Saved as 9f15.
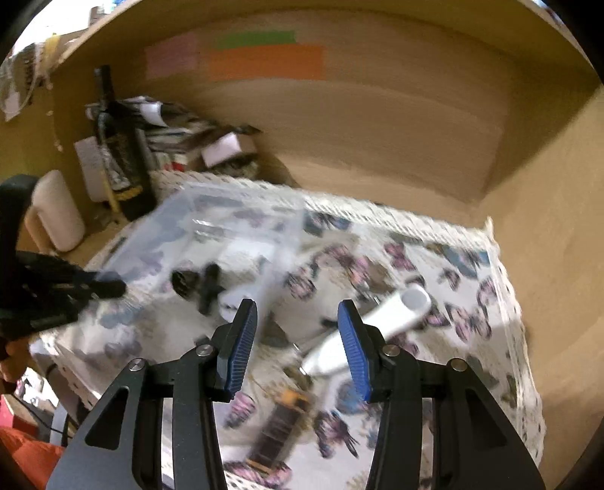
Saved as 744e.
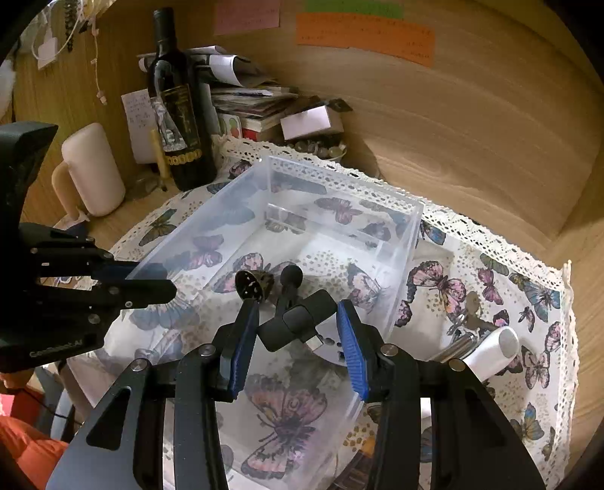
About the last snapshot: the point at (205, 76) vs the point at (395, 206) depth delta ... 5.3 cm.
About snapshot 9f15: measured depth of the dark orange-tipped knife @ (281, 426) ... 14.8 cm.
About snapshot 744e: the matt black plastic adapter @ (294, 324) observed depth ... 11.3 cm.
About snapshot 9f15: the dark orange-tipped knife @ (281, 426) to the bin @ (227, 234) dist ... 24.6 cm.
